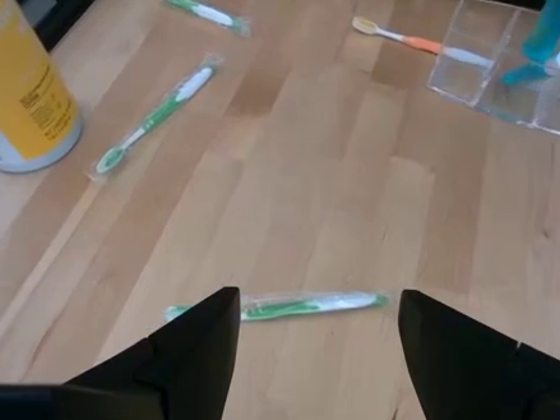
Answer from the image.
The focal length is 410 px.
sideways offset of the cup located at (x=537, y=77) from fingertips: Right 24.8 centimeters.
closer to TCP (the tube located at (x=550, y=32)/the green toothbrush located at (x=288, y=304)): The green toothbrush.
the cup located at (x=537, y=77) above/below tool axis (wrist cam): Up 6.3 centimeters.
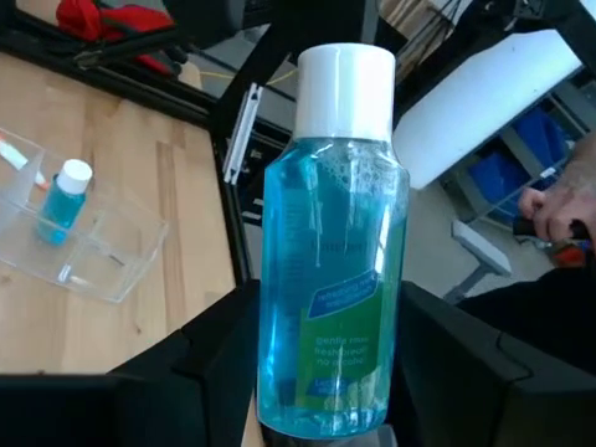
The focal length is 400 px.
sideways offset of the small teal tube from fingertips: Left 20.2 centimeters.
